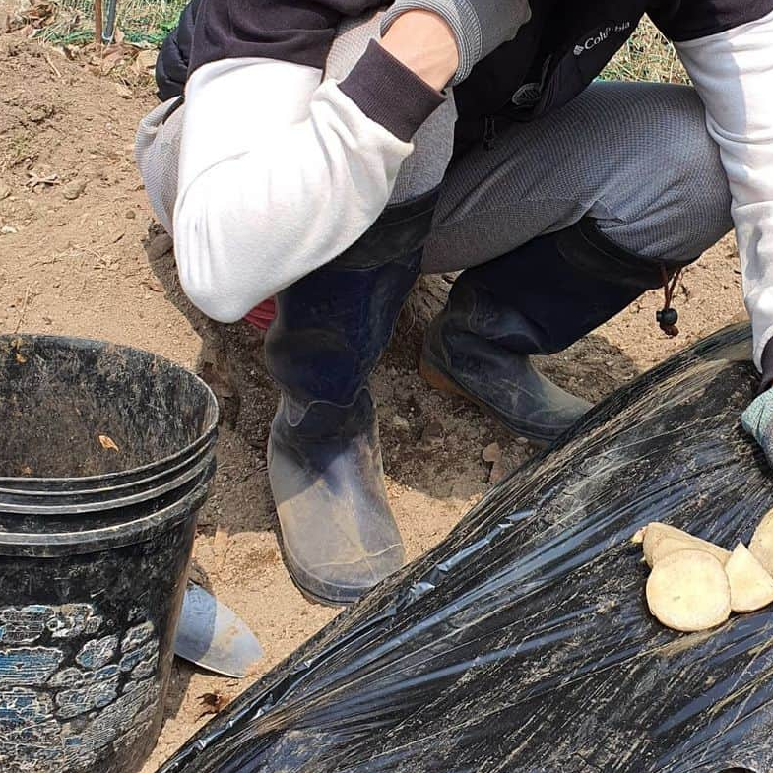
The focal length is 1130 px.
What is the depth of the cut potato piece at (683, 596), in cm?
108.8
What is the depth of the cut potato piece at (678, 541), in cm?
115.1
